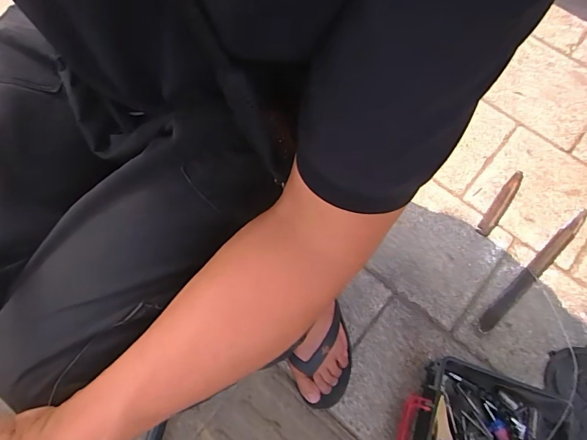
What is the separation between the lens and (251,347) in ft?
0.84

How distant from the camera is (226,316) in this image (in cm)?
26.3

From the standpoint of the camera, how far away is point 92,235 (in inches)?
12.69

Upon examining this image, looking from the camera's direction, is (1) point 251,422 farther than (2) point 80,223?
Yes

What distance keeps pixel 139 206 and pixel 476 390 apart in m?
0.65

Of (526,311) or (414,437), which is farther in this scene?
(526,311)

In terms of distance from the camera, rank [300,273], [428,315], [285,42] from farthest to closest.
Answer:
[428,315] > [300,273] > [285,42]

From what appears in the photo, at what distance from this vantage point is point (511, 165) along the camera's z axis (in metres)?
0.88

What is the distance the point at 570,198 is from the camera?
83.1 cm

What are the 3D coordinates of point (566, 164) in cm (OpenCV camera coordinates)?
(59.2, -12.0, 86.3)

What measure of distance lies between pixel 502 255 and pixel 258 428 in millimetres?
576

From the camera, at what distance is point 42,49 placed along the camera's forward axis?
1.225 ft

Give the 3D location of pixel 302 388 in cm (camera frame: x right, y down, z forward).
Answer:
(1.5, 29.3, 69.3)

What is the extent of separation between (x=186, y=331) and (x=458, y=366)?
1.980 ft

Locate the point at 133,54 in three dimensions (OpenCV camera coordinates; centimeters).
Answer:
(-12.4, -12.9, 30.9)

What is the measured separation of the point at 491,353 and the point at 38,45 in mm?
810

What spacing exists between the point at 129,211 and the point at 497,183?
2.571ft

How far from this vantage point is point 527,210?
84.9 centimetres

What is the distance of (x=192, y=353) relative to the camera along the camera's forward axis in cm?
25.8

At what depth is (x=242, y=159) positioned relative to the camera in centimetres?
34.4

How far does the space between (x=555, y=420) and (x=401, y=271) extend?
0.34 meters

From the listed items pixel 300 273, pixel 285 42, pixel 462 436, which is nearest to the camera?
pixel 285 42

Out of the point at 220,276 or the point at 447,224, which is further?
the point at 447,224
